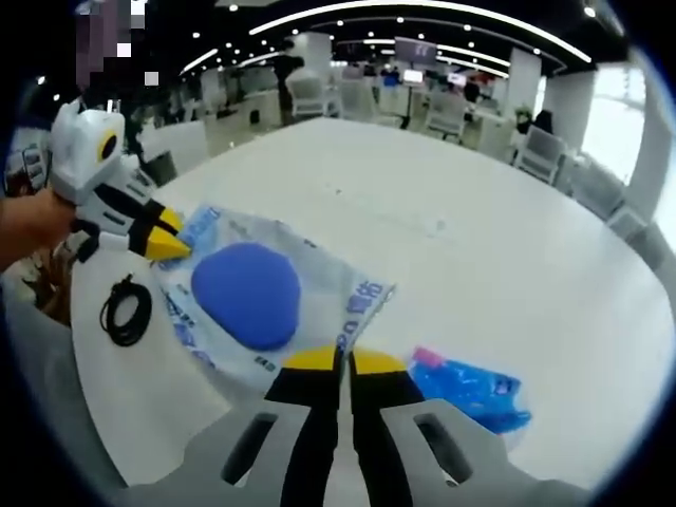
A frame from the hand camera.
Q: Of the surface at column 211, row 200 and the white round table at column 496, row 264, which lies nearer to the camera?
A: The white round table at column 496, row 264 is nearer the lens.
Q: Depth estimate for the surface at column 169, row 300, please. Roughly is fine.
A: The surface at column 169, row 300 sits about 0.15 m away.
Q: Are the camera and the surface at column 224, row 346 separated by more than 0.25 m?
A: no
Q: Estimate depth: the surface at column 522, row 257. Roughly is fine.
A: The surface at column 522, row 257 sits about 0.29 m away.
